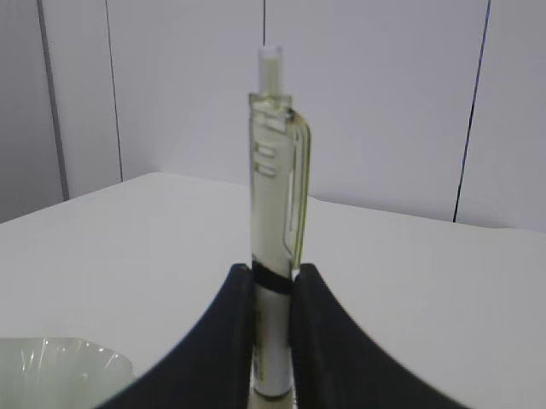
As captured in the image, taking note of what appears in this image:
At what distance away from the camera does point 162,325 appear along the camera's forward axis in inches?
18.20

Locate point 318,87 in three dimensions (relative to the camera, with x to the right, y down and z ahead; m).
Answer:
(0.090, -0.205, 0.852)

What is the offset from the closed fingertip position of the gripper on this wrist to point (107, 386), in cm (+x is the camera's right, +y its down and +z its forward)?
(-12.4, 12.3, 19.5)

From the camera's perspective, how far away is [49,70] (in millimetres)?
1153

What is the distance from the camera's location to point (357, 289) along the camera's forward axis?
0.544m

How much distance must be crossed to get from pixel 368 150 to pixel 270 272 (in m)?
0.767

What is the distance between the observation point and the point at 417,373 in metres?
0.401

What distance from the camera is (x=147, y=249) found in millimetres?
645

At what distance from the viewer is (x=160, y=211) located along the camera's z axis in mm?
803

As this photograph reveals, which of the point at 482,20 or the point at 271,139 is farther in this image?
the point at 482,20

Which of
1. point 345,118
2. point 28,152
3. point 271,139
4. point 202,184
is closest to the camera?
point 271,139

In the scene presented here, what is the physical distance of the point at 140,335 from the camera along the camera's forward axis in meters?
0.445

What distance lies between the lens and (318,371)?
0.070 metres

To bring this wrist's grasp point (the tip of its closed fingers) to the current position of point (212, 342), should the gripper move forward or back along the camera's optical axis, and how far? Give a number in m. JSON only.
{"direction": "back", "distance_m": 0.042}

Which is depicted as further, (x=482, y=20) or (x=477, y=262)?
(x=482, y=20)

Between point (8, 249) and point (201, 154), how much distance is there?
0.478m

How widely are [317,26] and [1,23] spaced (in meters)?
0.780

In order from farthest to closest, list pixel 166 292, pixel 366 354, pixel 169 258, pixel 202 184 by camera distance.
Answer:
pixel 202 184 > pixel 169 258 > pixel 166 292 > pixel 366 354

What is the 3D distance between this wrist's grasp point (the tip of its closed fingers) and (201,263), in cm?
49.9

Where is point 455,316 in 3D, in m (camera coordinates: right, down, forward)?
(0.211, 0.150, 0.491)

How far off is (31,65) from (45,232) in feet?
2.038

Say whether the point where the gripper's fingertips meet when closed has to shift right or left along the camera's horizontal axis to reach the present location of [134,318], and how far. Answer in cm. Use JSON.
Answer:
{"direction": "left", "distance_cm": 15.6}

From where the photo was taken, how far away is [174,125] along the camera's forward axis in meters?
1.032

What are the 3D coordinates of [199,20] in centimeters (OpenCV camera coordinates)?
(-16.5, -36.6, 92.0)

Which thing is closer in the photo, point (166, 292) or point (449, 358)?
point (449, 358)

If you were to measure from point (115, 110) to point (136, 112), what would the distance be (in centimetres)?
7.1

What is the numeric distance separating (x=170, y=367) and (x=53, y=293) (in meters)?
0.527
